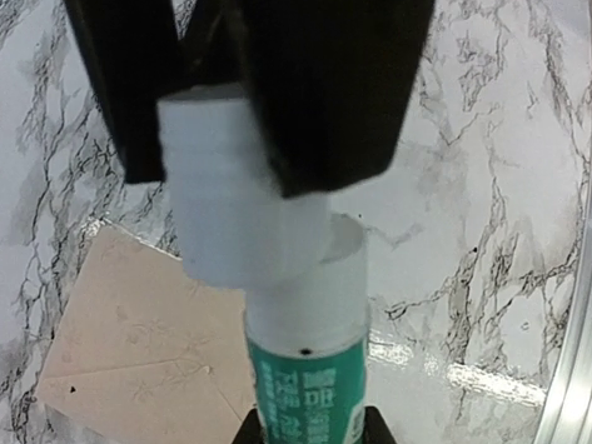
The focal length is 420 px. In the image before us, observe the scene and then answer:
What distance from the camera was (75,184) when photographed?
231mm

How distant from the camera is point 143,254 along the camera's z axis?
22.7 centimetres

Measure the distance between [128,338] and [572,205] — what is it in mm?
312

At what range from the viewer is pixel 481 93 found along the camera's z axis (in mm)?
276

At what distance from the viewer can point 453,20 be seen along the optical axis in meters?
0.288

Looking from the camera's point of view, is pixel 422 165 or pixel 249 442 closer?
pixel 249 442

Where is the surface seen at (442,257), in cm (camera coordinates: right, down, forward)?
(8.9, 2.2, 24.7)

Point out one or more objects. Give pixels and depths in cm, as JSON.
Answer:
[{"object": "glue stick", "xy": [306, 393], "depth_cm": 5.6}]

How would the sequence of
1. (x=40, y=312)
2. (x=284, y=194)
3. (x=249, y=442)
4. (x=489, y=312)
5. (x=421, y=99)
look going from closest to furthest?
(x=284, y=194) → (x=249, y=442) → (x=40, y=312) → (x=489, y=312) → (x=421, y=99)

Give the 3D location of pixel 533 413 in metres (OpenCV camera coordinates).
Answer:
(0.158, 0.130, 0.233)

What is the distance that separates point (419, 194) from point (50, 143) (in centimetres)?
23.5

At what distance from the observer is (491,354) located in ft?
0.781

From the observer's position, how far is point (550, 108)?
0.284 m

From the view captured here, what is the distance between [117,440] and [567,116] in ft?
1.277

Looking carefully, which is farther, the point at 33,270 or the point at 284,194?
the point at 33,270

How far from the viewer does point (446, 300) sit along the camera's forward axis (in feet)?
0.794

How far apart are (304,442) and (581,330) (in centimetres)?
28.1

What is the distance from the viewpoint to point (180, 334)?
0.219m
